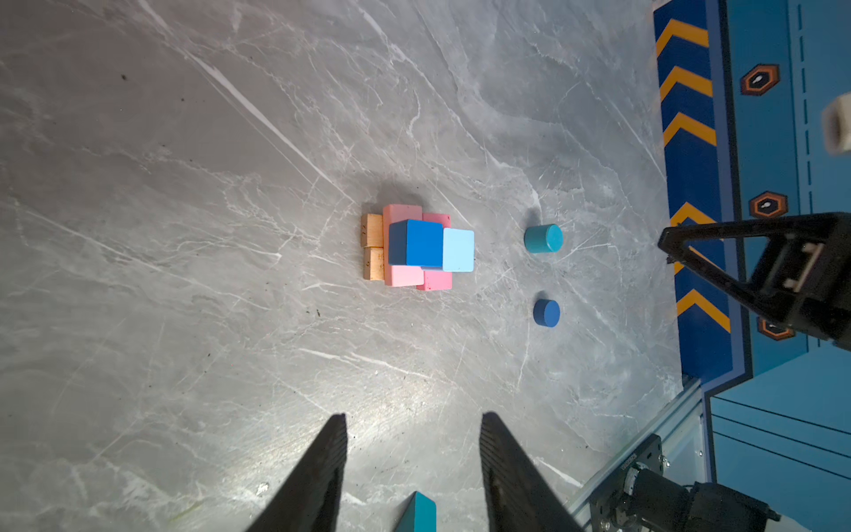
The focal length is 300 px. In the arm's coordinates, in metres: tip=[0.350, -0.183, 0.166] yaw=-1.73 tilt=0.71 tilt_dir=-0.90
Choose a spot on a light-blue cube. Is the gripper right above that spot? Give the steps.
Light-blue cube: pixel (458, 248)
Spot straight below the gripper: (309, 340)
Error right in the image ≈ 0.093 m
Error up in the image ≈ 0.065 m
Image right, in the arm's axes = (cos(yaw), sin(yaw)) = (cos(-1.73), sin(-1.73)) = (-0.159, -0.987)
Image up, in the arm's axes = (-sin(yaw), cos(yaw)) = (0.987, -0.159)
Move = error right * image right + error up * image up = 0.093 * (-0.159, -0.987) + 0.065 * (0.987, -0.159) = (0.049, -0.102) m
New position = tip + move = (0.350, -0.183) + (0.049, -0.102) = (0.399, -0.285) m
Distance to move = sqrt(0.049^2 + (-0.102)^2) = 0.113 m
Lined up (within 0.02 m)? 0.113 >= 0.02, so no
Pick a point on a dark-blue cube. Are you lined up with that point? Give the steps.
Dark-blue cube: pixel (417, 242)
Spot straight below the gripper: (309, 340)
Error right in the image ≈ 0.058 m
Error up in the image ≈ 0.067 m
Image right, in the arm's axes = (cos(yaw), sin(yaw)) = (cos(-1.73), sin(-1.73)) = (-0.159, -0.987)
Image up, in the arm's axes = (-sin(yaw), cos(yaw)) = (0.987, -0.159)
Move = error right * image right + error up * image up = 0.058 * (-0.159, -0.987) + 0.067 * (0.987, -0.159) = (0.057, -0.068) m
New position = tip + move = (0.350, -0.183) + (0.057, -0.068) = (0.407, -0.251) m
Distance to move = sqrt(0.057^2 + (-0.068)^2) = 0.089 m
Lined up (within 0.02 m)? 0.089 >= 0.02, so no
